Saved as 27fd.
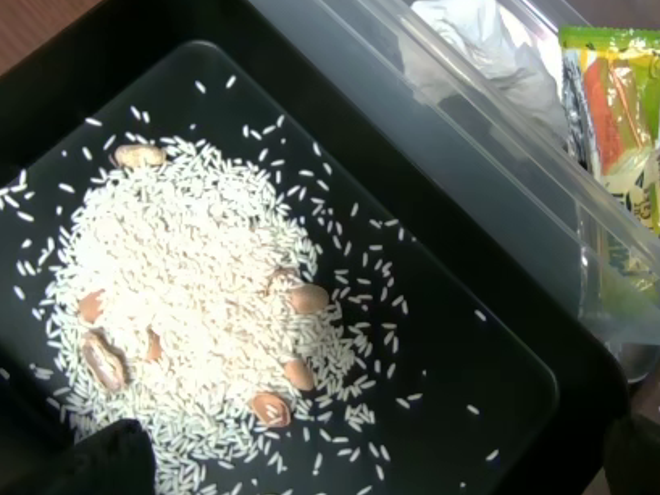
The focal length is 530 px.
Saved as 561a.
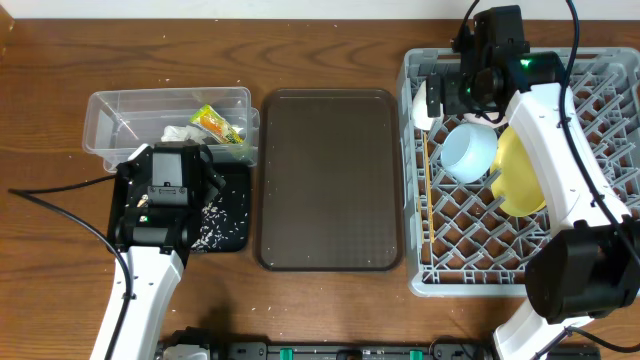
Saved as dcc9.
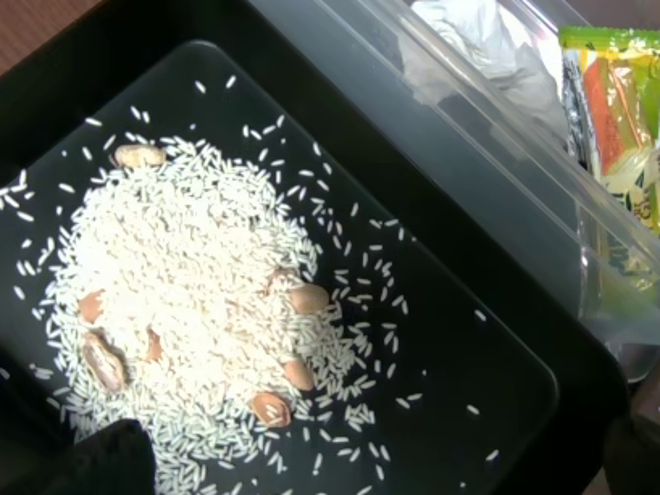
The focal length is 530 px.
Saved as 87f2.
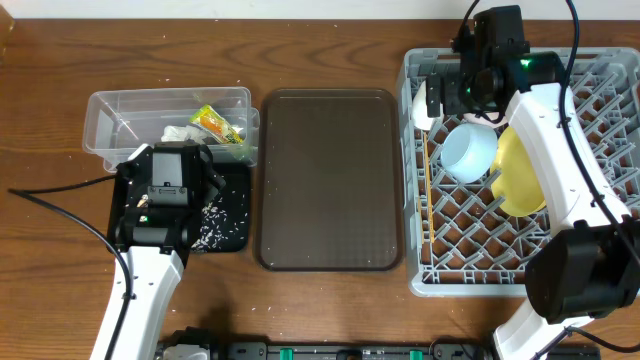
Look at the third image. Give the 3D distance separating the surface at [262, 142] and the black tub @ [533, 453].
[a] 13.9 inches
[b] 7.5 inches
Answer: b
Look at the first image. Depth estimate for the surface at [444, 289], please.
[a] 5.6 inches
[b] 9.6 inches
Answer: b
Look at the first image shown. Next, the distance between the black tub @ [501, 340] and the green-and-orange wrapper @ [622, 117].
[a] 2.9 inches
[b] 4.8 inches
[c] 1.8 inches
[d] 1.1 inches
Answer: b
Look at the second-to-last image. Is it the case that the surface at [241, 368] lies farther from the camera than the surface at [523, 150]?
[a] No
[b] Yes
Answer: b
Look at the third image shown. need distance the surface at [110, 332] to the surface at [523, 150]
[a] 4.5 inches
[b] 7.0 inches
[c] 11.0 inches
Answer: b
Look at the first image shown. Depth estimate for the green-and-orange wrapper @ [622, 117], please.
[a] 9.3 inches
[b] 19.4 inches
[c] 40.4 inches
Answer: a
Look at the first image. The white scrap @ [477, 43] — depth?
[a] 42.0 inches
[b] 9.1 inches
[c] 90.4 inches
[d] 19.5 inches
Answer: b
